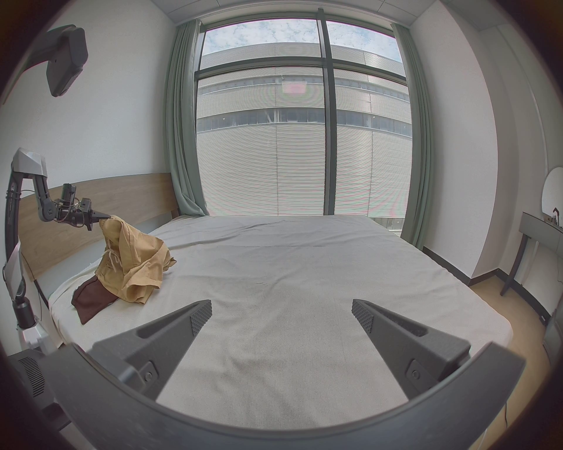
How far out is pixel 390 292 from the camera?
42.1cm

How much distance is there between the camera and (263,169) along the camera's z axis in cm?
146.5

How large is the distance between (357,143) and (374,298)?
143.5 centimetres

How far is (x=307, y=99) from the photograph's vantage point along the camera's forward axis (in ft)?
4.165

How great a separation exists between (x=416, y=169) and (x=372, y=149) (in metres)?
0.526

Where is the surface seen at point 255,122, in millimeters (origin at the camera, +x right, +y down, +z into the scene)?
(-264, -1027, 1328)

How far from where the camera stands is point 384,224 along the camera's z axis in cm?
150.2

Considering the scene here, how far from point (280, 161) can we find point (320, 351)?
149.7cm

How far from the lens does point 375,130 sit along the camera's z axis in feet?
4.045

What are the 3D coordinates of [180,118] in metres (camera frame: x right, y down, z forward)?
(-1.002, -1.053, 1.135)

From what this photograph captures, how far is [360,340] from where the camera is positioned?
28.0 cm

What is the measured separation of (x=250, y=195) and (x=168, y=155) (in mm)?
962

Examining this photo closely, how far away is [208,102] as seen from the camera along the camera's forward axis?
4.077ft

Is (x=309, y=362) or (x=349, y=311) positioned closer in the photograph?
(x=309, y=362)

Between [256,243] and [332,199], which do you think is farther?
[332,199]

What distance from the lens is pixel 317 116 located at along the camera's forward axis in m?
1.327

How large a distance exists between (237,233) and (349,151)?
1272 mm

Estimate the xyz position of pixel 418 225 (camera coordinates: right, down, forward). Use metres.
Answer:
(1.494, 0.004, 1.299)

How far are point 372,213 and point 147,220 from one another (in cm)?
217.8

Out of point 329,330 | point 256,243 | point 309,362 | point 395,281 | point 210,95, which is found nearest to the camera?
point 309,362

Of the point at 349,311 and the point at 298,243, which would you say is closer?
the point at 349,311

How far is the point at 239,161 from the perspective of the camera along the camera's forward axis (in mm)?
1430

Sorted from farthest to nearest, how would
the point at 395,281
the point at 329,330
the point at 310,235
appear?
1. the point at 310,235
2. the point at 395,281
3. the point at 329,330
